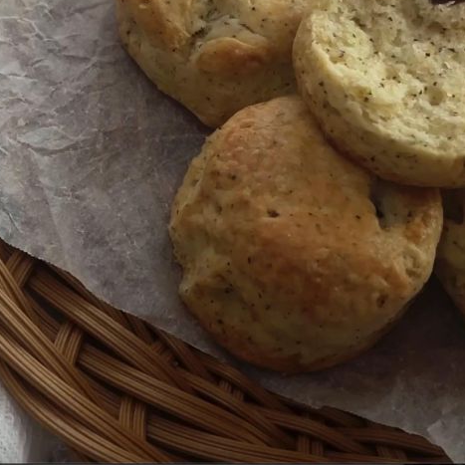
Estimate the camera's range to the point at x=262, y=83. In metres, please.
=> 0.373 metres
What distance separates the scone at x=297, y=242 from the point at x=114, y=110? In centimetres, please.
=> 7.2 centimetres
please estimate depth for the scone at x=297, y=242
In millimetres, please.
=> 337 millimetres
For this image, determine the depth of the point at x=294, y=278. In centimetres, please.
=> 33.6 centimetres
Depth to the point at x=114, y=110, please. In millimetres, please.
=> 389 millimetres
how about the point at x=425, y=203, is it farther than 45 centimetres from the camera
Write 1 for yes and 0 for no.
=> 0
